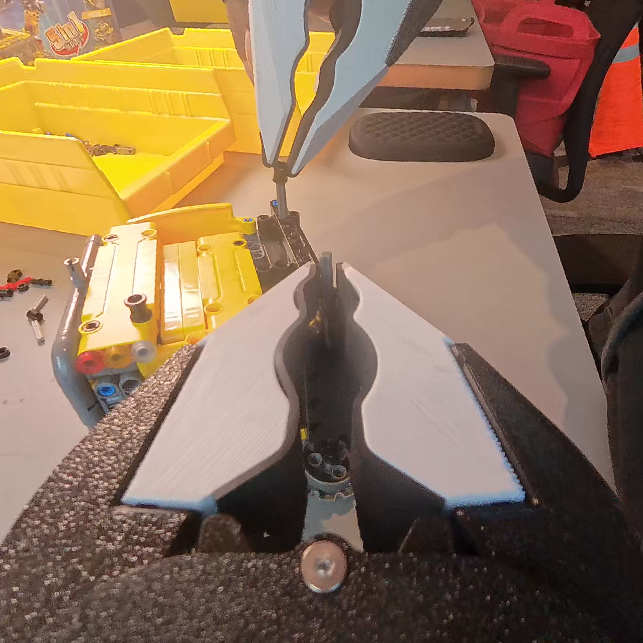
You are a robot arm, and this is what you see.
Report the depth value at the surface at column 502, row 216. (in millimetres) Digits only.
393
What distance separates the surface at column 480, row 16 from the camera in millimetres? Digits only.
966
I wonder if the surface at column 554, row 456 is further away from the camera than the surface at column 289, row 83. Yes or no?
no
Camera distance of the surface at column 524, row 411 in millimetres? Digits only.
78
Determine the distance from the surface at column 554, row 456 to the surface at column 370, row 328. (in millimetres) Digits only.
48
How far does the surface at column 370, row 328 lie from the point of view of this shot in millimetres? Digits only.
103
